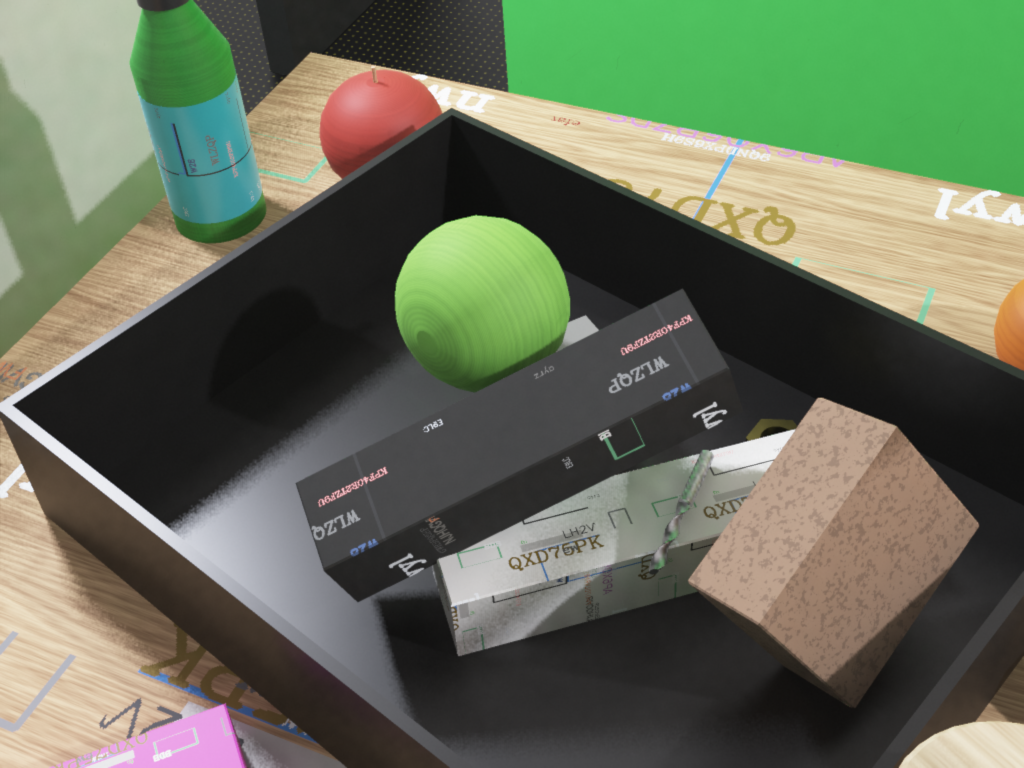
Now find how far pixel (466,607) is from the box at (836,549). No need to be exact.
15 cm
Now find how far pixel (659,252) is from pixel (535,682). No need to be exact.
24 cm
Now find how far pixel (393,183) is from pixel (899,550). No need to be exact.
35 cm
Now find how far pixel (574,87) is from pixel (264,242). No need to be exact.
66 cm
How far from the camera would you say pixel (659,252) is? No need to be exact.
72 cm
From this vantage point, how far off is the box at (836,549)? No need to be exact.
52 cm
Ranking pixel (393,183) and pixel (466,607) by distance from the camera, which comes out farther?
pixel (393,183)
